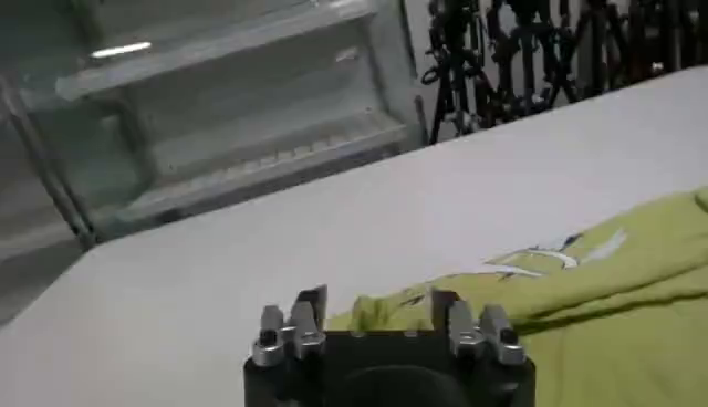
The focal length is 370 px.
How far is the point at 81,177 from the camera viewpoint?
97.8 cm

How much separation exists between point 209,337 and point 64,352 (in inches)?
6.65

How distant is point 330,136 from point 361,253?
2.940ft

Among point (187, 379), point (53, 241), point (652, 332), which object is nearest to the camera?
point (652, 332)

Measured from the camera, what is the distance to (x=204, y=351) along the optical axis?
0.318 metres

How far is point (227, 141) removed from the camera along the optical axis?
1403mm

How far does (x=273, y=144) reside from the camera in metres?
1.334

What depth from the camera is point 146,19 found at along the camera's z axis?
1.246 meters

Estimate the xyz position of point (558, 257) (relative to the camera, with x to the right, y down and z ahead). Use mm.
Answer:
(168, 41, 301)

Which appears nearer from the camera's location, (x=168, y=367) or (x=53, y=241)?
(x=168, y=367)

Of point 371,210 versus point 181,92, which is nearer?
point 371,210

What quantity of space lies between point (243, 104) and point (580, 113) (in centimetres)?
111.7

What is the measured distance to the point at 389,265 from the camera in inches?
14.28

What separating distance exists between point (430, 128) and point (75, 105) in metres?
1.243

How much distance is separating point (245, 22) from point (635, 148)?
1.268 metres

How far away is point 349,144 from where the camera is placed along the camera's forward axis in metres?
1.094

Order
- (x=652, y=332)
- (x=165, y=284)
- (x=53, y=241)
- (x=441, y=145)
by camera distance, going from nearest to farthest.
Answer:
(x=652, y=332), (x=165, y=284), (x=441, y=145), (x=53, y=241)

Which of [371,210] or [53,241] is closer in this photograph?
[371,210]

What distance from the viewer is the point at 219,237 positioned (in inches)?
21.29

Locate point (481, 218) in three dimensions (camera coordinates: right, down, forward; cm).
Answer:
(14.0, 1.1, 40.2)

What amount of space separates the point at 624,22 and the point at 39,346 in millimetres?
1836

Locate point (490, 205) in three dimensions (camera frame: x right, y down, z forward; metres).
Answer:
(0.157, -0.004, 0.423)

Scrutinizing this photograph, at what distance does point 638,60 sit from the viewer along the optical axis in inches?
48.14
